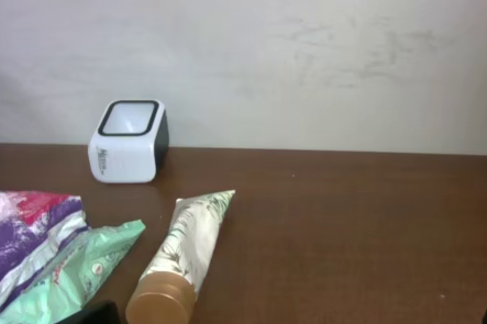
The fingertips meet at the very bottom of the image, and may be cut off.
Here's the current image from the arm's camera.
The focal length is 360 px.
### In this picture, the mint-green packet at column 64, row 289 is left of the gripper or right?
left

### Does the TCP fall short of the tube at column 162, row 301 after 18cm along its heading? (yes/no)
no

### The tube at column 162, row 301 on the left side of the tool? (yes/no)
yes

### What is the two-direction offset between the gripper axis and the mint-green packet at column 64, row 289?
left by 18.5cm, then down by 11.7cm

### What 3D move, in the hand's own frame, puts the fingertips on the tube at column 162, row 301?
left by 10.2cm, then down by 11.7cm, then forward by 13.6cm

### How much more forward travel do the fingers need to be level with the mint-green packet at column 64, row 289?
14.8cm

